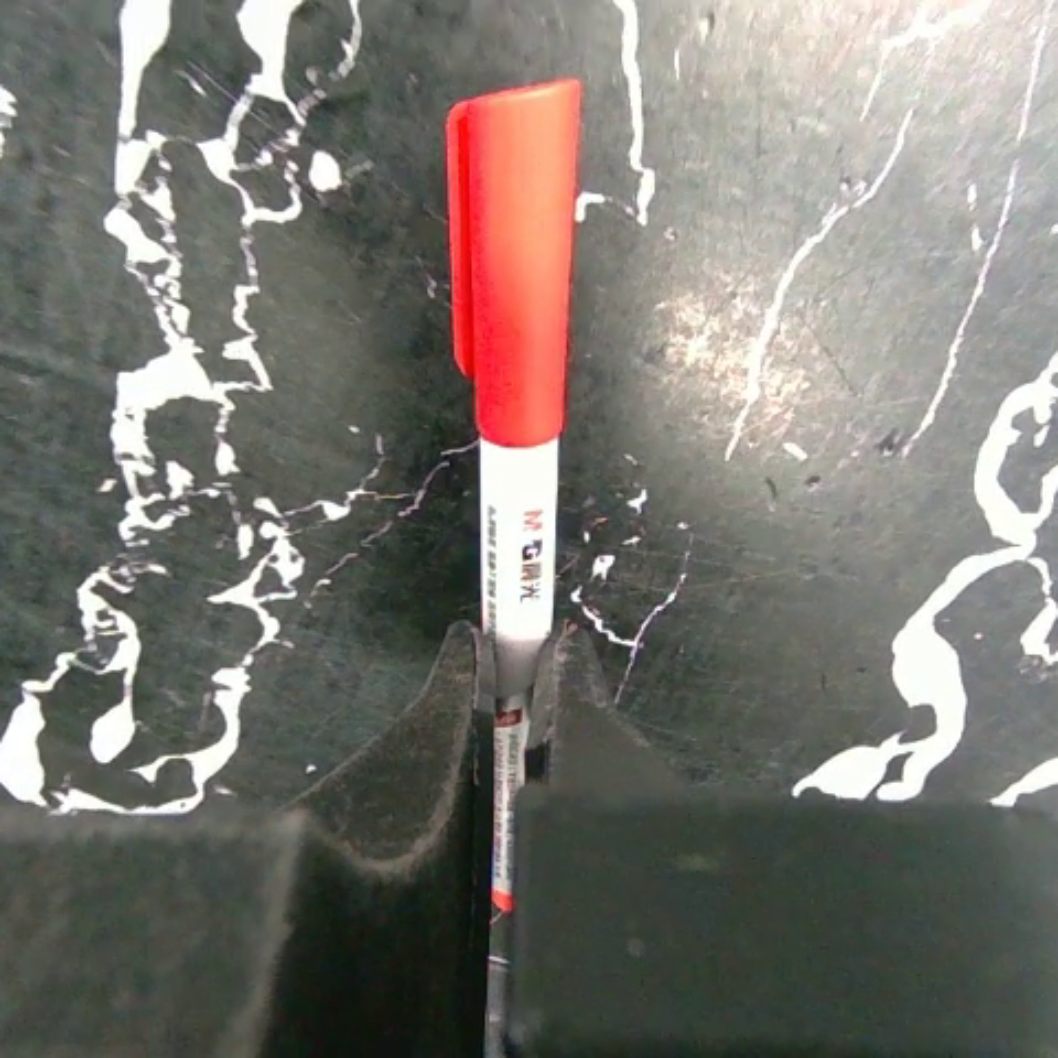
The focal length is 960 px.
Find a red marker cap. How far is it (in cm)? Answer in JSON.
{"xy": [512, 133], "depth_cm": 9.7}
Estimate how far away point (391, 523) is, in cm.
15.5
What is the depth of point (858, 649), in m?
0.170
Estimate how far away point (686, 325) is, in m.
0.139
